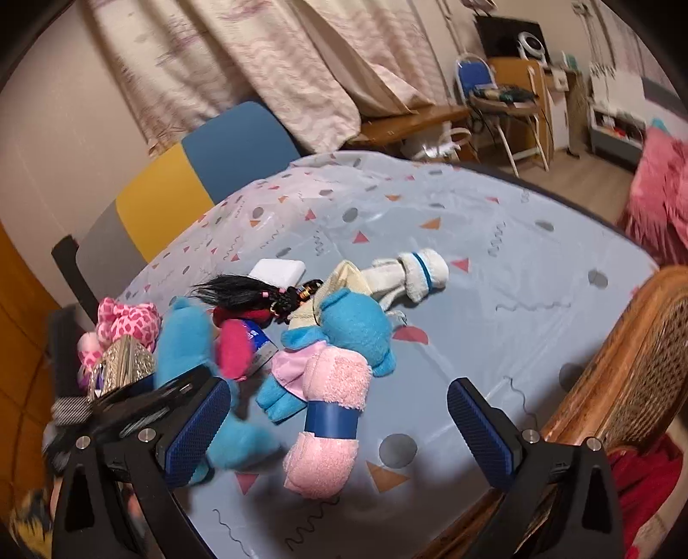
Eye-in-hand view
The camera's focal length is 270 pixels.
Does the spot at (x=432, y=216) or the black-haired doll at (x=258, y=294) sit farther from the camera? The spot at (x=432, y=216).
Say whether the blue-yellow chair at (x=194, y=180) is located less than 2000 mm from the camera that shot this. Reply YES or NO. YES.
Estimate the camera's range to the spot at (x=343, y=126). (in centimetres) ~87.9 cm.
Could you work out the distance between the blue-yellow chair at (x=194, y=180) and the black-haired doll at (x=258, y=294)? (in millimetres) ~794 mm.
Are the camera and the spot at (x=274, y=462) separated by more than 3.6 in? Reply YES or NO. YES.
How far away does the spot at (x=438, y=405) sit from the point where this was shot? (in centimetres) ~20.1 cm.
